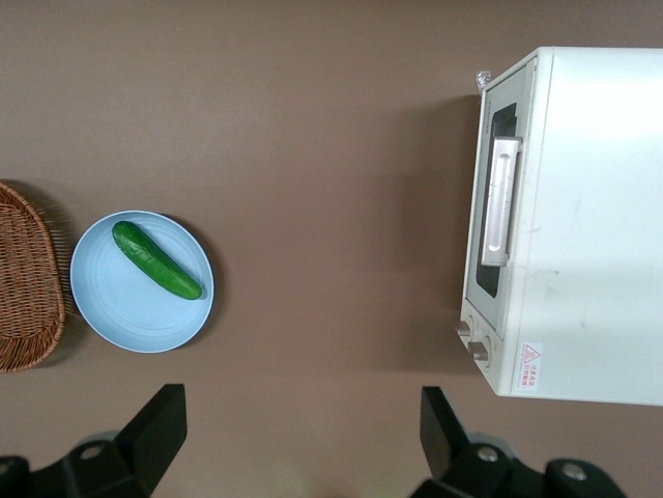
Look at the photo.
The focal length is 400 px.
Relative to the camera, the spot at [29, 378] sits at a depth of 26.4 inches.
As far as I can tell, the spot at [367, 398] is 25.9 inches from the camera.
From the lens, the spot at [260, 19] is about 22.2 inches away.
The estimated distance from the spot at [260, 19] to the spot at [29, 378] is 27.3 inches.
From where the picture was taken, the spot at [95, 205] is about 24.3 inches away.
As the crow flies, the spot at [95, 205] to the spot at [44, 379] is 12.5 inches.
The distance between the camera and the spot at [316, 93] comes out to 22.8 inches.
